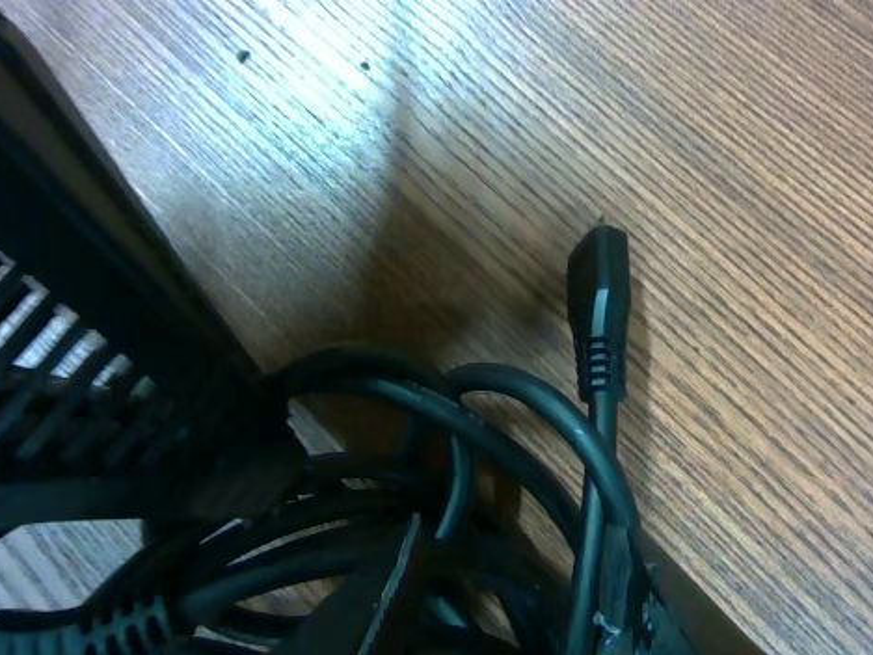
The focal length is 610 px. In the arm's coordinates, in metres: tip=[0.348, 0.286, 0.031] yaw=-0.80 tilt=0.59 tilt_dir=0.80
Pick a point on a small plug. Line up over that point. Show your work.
Small plug: pixel (598, 259)
Where the gripper would land: (524, 516)
Gap right in the image ~ 0.015 m
Gap up in the image ~ 0.053 m
Image right, in the arm's axes = (cos(yaw), sin(yaw)) = (cos(-0.80), sin(-0.80)) = (0.697, -0.717)
Image up, in the arm's axes = (-sin(yaw), cos(yaw)) = (0.717, 0.697)
Move = gap right * image right + gap up * image up = 0.015 * (0.697, -0.717) + 0.053 * (0.717, 0.697) = (0.048, 0.026) m
Target = tip + move = (0.348, 0.286) + (0.048, 0.026) = (0.396, 0.312) m
Distance to move = sqrt(0.048**2 + 0.026**2) = 0.055 m
Lined up before moving (within 0.02 m)? 0.055 >= 0.02, so no
